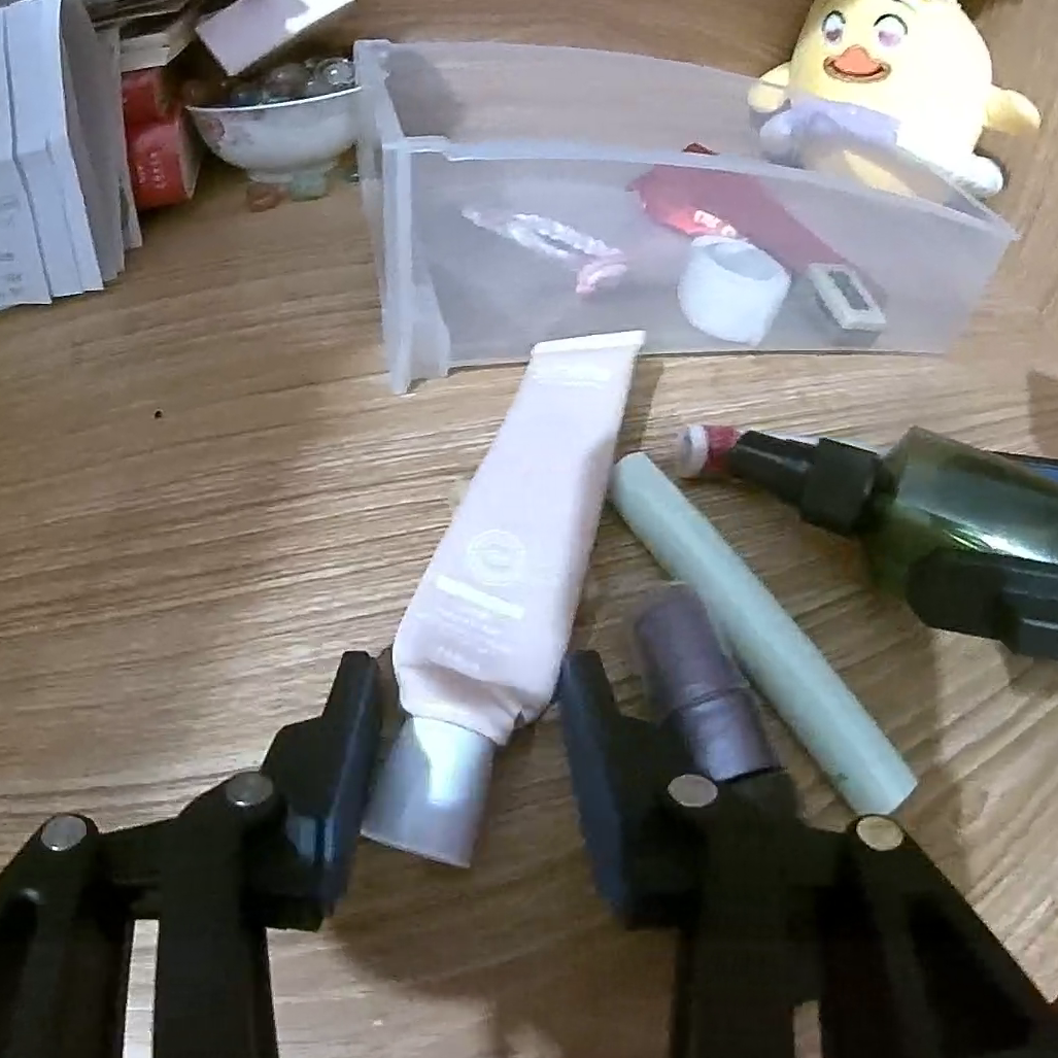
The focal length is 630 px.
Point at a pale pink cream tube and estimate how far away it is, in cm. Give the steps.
Position in the image: (481, 638)
Edges: (429, 565), (576, 606)
Span in pixels = sqrt((576 - 429)^2 + (606 - 565)^2) = 153 px
Physical span ≈ 3.1 cm
Depth = focal length * physical span / span in pixels = 630 * 3.1 / 153 = 12.8 cm
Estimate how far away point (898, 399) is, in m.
0.21
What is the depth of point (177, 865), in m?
0.06
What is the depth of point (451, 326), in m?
0.18
